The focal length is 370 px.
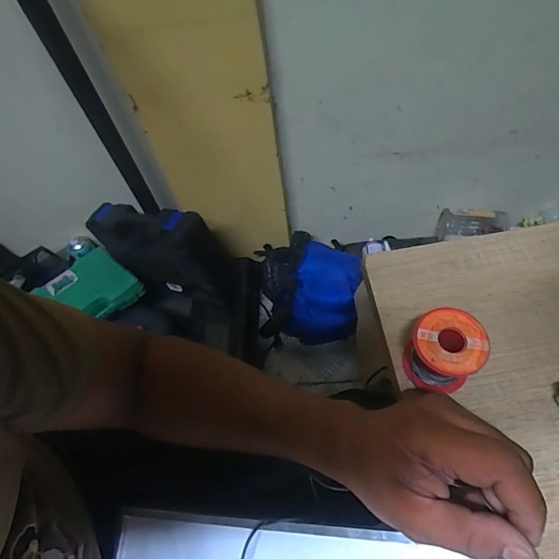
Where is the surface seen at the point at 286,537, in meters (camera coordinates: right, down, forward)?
(0.006, 0.205, 0.293)

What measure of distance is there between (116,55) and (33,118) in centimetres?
20.2

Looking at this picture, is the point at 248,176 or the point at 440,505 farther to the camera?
the point at 248,176

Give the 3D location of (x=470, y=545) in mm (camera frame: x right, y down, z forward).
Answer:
(102, 142, 190)

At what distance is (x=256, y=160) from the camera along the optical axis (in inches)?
33.58

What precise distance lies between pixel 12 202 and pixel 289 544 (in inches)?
40.45

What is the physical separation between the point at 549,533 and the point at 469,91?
2.622 ft

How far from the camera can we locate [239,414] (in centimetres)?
31.3

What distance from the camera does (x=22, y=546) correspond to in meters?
0.285

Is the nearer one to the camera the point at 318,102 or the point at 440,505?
the point at 440,505

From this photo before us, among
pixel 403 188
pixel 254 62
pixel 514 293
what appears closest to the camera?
pixel 514 293

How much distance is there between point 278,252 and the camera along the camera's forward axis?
112.3cm

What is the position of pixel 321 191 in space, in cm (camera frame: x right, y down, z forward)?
(11.9, -23.9, 102.2)

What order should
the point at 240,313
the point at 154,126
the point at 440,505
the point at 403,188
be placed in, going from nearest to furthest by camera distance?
1. the point at 440,505
2. the point at 154,126
3. the point at 403,188
4. the point at 240,313

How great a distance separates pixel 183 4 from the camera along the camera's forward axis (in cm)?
58.7

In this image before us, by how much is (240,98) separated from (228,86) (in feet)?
0.102

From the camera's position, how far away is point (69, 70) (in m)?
0.684

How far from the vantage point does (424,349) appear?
0.873 feet

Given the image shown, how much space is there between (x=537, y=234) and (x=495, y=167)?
690 mm

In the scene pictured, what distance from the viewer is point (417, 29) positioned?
62.8 centimetres

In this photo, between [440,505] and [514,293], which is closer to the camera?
[440,505]

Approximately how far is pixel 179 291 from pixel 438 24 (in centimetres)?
83.3

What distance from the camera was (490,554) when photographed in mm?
187
